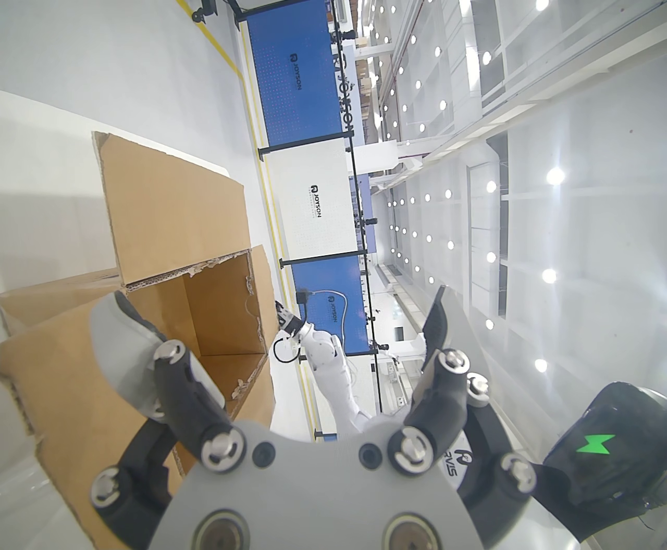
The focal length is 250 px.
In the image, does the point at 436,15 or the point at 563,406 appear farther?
the point at 436,15

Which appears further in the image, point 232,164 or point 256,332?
point 232,164

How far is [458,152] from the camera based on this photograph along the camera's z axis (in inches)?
205.17

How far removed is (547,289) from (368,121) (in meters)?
6.29

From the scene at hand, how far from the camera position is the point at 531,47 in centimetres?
310.0

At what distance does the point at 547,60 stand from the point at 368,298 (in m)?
4.02

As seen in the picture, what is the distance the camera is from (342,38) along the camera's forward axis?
304.0 centimetres

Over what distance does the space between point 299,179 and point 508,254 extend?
413.4 centimetres

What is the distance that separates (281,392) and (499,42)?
616.9 centimetres

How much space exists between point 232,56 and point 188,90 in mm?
1338

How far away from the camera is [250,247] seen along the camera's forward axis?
470mm

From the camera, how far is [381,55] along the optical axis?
243.06 inches

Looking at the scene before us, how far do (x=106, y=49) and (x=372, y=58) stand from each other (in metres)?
7.89

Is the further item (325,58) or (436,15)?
(436,15)

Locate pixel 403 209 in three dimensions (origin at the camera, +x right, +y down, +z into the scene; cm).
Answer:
(250.4, -209.0, 737.7)

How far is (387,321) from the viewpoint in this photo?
22.481 feet

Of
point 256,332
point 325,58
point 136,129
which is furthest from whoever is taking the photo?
point 325,58

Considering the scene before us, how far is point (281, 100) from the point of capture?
281.8cm

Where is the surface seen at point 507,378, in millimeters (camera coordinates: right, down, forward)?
(3688, 1934, 4709)

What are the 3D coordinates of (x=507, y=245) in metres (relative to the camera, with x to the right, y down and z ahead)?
(3.540, -0.637, 4.563)

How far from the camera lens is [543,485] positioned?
1.224 feet

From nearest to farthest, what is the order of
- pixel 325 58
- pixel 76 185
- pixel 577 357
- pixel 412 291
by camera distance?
pixel 76 185 < pixel 325 58 < pixel 577 357 < pixel 412 291

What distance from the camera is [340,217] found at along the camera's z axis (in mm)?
3088
